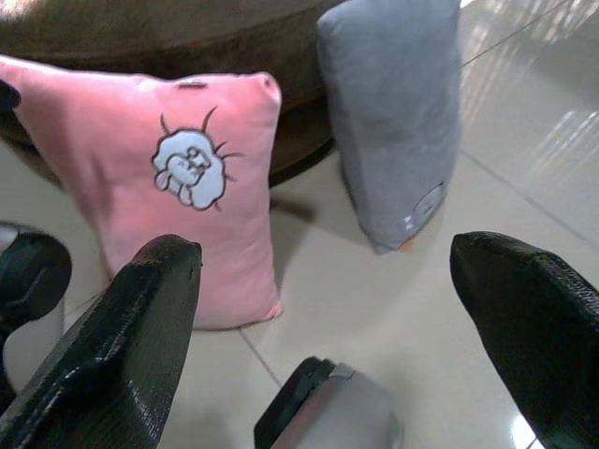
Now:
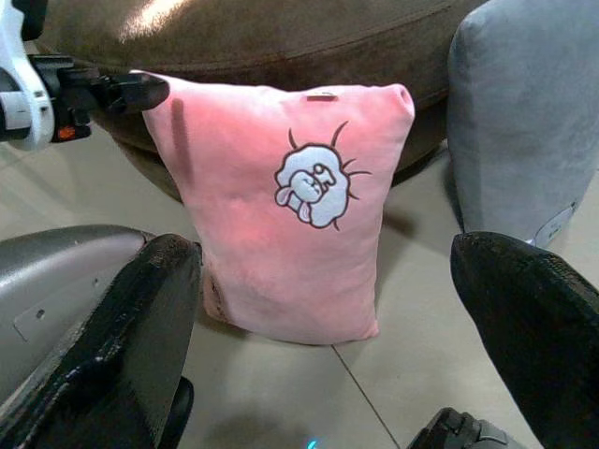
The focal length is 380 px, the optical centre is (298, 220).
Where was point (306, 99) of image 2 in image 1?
[178, 87]
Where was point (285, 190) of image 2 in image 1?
[164, 174]
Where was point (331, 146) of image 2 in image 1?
[203, 130]
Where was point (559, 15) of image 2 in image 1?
[399, 16]
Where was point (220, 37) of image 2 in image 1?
[92, 27]
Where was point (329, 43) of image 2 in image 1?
[204, 35]
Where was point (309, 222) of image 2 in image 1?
[190, 204]
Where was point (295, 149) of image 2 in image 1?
[167, 134]
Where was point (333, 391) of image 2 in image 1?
[239, 372]
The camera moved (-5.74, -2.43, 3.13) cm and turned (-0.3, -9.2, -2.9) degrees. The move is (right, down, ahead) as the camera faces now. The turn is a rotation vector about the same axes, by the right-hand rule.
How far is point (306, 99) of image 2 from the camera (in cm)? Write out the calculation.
Same point in image 1: (178, 87)
Lens distortion: small
Without the rotation = (178, 87) rotated by (0.3, 9.2, 2.9) degrees = (249, 85)
Parallax in x = 249 - 306 = -57 px
Pixels from centre = 249 - 298 = -49 px
Depth = (focal length * move right - pixels from centre * move ahead) / parallax = (380 * (-5.74) - (-49) * 3.13) / (-57) = (-2181.2 - (-153.37)) / (-57) = -2027.83 / (-57) = 35.6 cm
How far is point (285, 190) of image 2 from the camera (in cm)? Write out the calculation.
Same point in image 1: (164, 174)
Lens distortion: small
Without the rotation = (164, 174) rotated by (0.3, 9.2, 2.9) degrees = (232, 169)
Parallax in x = 232 - 285 = -53 px
Pixels from centre = 232 - 298 = -66 px
Depth = (focal length * move right - pixels from centre * move ahead) / parallax = (380 * (-5.74) - (-66) * 3.13) / (-53) = (-2181.2 - (-206.58)) / (-53) = -1974.62 / (-53) = 37.3 cm
